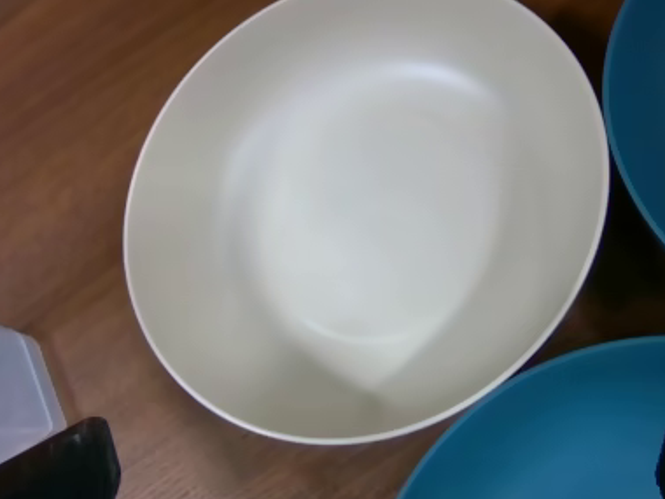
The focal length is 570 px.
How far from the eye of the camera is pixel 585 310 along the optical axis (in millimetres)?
223

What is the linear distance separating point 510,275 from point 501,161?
56 millimetres

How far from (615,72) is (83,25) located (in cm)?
34.5

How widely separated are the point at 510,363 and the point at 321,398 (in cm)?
8.4

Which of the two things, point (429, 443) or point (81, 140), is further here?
point (81, 140)

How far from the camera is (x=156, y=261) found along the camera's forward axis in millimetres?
261

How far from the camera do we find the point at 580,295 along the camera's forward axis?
22.6 centimetres

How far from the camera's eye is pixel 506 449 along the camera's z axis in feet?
0.66

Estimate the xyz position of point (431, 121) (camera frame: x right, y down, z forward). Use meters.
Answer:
(0.049, -0.063, 0.275)

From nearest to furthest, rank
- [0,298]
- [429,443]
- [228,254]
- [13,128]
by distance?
[429,443]
[228,254]
[0,298]
[13,128]

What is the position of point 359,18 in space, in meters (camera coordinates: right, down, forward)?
(0.014, -0.113, 0.275)

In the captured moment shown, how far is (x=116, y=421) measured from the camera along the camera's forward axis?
0.947ft

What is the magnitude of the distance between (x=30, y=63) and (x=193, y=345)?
271 millimetres

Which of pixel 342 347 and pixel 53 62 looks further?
pixel 53 62

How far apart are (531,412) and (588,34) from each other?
184mm

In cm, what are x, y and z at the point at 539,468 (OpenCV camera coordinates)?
(7.8, 8.3, 20.7)

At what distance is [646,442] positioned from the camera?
0.20 m

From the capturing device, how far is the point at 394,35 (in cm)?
27.5

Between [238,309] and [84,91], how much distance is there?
0.655 feet

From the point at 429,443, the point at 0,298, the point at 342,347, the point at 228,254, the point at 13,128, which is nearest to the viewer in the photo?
the point at 429,443

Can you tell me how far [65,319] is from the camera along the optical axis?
0.32m

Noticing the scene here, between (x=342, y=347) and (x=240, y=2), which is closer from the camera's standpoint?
(x=342, y=347)

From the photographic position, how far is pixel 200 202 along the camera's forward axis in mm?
283
